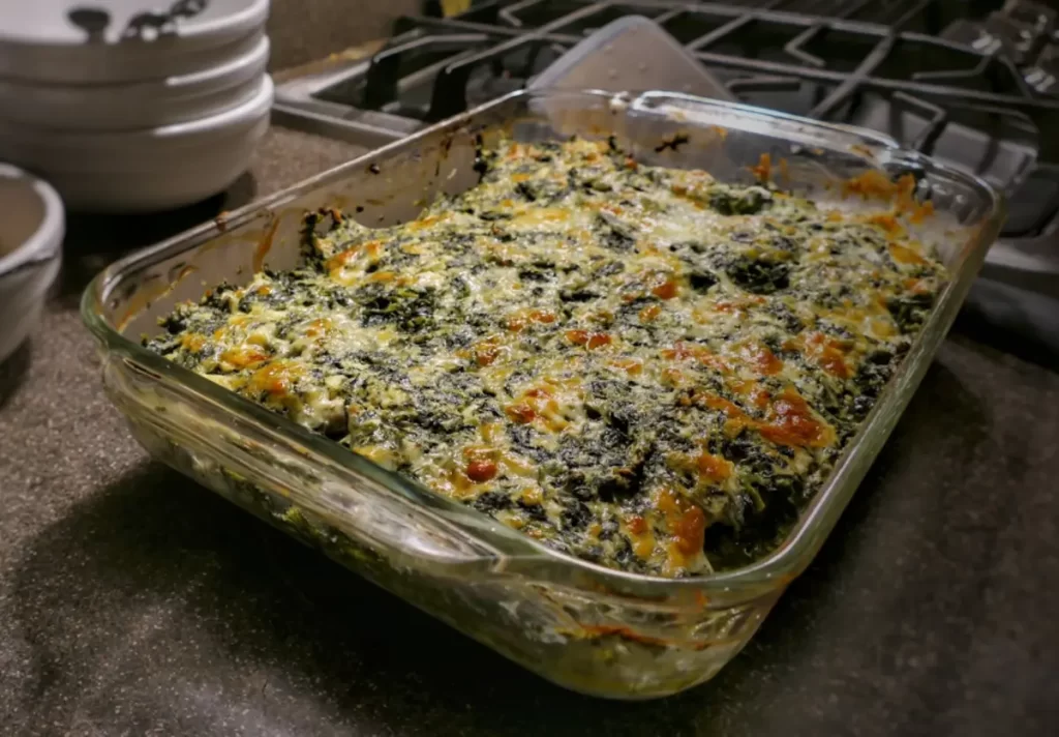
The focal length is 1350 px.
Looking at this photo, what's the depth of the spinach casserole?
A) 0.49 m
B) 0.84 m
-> A)
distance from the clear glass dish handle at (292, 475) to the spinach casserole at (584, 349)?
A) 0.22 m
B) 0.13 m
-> B)
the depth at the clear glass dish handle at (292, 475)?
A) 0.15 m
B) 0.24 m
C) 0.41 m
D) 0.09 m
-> C)
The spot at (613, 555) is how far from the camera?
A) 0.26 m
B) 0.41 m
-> B)
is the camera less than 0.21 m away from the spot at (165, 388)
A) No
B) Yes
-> A)
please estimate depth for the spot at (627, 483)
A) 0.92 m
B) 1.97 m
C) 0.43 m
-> C)
